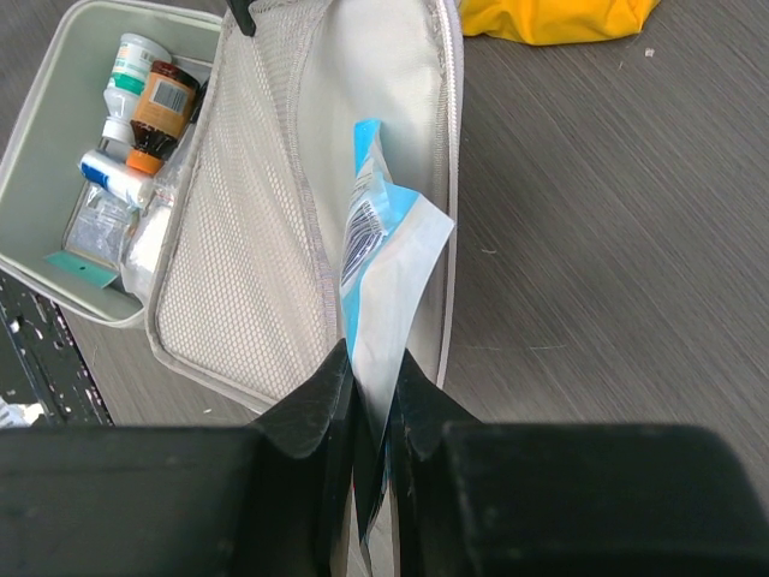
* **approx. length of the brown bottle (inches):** 3.8
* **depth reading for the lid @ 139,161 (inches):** 16.7
